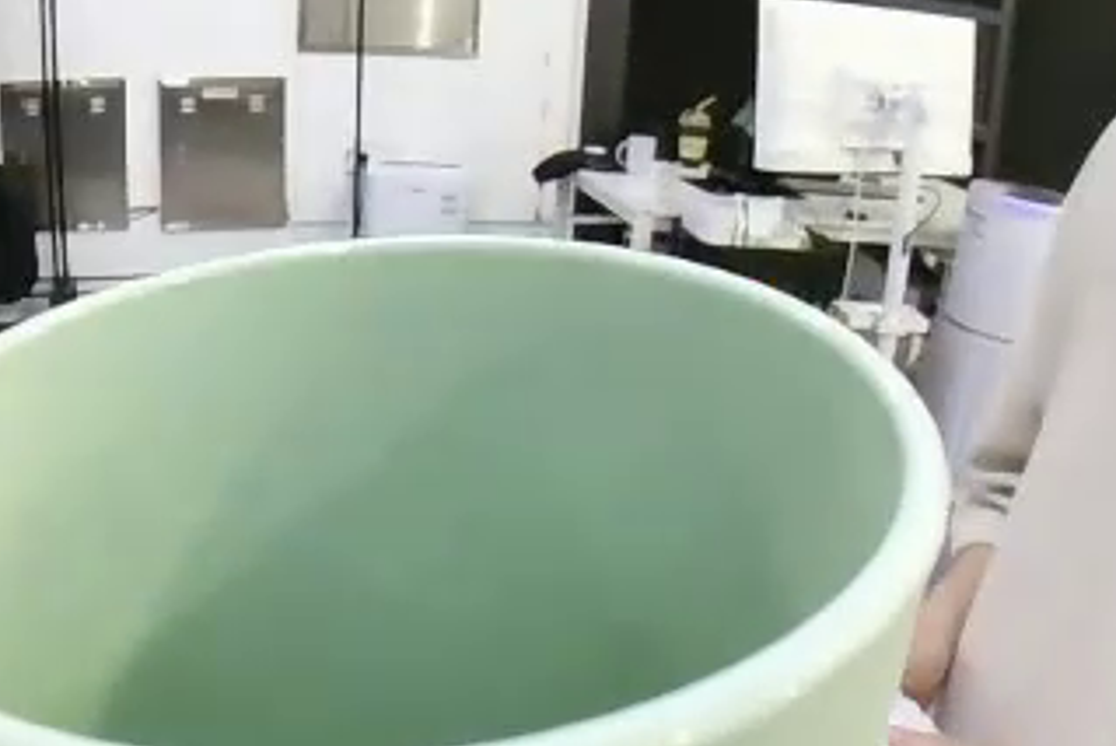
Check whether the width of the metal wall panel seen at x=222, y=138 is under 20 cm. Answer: no
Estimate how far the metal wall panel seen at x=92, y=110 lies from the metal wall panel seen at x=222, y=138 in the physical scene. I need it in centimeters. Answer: about 44.6 cm
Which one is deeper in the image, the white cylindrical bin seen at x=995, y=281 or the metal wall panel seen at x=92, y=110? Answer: the metal wall panel
